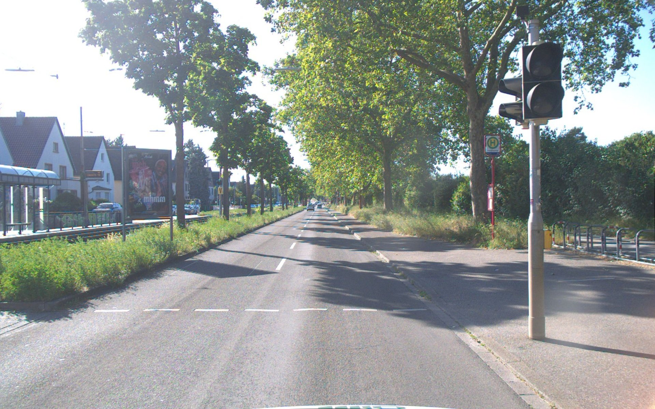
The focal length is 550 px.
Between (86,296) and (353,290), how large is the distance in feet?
14.2

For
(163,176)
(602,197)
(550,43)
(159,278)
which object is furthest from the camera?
(602,197)

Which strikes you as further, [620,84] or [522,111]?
[620,84]

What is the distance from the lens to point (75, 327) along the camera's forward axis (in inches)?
266

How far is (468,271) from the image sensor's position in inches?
447

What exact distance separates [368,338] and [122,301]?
4.42 meters

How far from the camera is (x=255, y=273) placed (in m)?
12.0

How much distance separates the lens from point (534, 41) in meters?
6.03

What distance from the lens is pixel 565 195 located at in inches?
918

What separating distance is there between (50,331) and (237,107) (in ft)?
87.9

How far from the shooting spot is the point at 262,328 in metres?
6.81

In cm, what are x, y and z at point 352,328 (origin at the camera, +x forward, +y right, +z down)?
(681, 24, 150)

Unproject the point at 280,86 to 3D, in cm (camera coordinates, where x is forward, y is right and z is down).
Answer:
(3854, -367, -767)

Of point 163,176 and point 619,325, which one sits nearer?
point 619,325

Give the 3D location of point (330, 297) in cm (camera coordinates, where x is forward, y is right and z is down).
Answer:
(889, -4, 149)

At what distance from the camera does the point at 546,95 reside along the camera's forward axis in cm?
579

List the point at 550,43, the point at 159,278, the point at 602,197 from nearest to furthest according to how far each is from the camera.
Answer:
the point at 550,43, the point at 159,278, the point at 602,197

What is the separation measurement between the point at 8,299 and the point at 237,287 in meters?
3.57

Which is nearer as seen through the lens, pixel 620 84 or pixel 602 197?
pixel 620 84

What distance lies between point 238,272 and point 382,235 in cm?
1346

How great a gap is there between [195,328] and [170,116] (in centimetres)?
1482

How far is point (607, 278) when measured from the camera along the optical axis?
9650mm

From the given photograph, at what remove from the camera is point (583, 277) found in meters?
9.94
